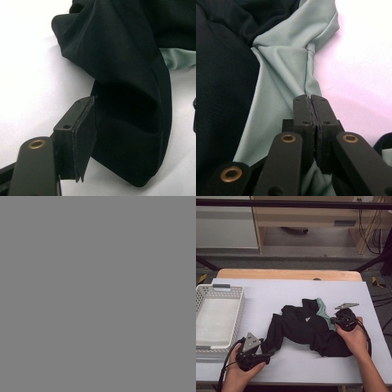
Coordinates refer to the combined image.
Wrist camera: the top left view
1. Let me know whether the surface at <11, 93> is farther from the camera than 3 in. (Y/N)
Y
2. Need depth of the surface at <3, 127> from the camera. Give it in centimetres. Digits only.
16.0
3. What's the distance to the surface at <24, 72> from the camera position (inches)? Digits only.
7.7
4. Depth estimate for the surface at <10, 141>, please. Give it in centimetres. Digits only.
15.2
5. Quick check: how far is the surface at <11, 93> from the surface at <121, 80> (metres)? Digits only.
0.121
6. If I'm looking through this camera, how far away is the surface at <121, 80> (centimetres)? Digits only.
10.4
